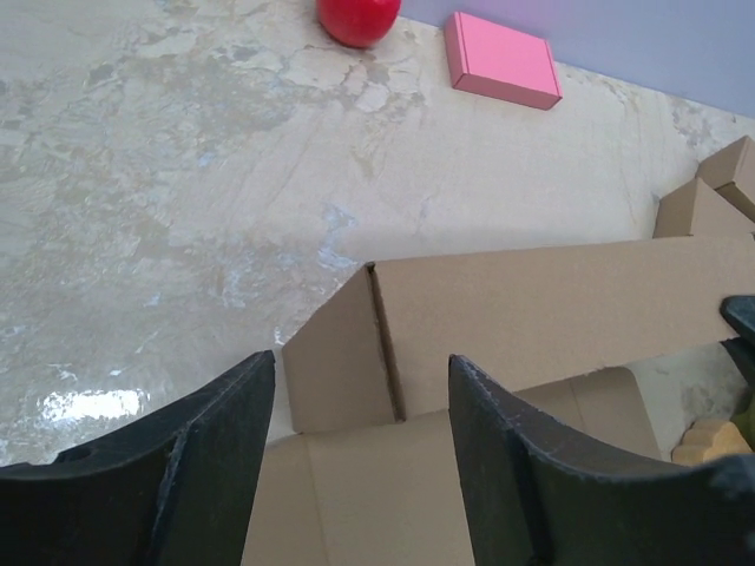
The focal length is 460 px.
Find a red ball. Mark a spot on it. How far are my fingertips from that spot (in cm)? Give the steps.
Where the fingertips would meet: at (359, 362), depth ~ 14.8 cm
Red ball: at (358, 22), depth ~ 40.6 cm
Forward = object depth - fingertip depth = 40.6 - 14.8 = 25.8 cm
Right of the fingertips ~ -1.6 cm
Down from the fingertips ~ -25.9 cm
Distance = sqrt(forward**2 + right**2 + down**2) = sqrt(25.8**2 + (-1.6)**2 + (-25.9)**2) = 36.6 cm
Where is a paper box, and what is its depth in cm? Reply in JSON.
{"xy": [497, 61], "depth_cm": 48.4}
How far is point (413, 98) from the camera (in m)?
0.455
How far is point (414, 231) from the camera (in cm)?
40.7
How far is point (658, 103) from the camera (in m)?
0.631
